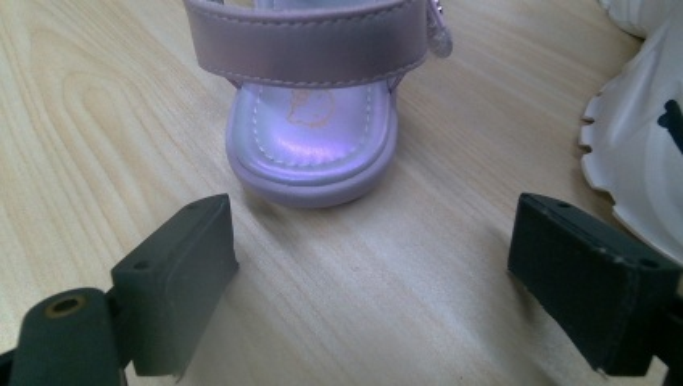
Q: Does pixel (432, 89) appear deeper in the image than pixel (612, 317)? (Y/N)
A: Y
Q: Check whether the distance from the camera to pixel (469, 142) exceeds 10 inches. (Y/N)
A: N
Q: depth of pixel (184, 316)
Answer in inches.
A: 2.5 inches
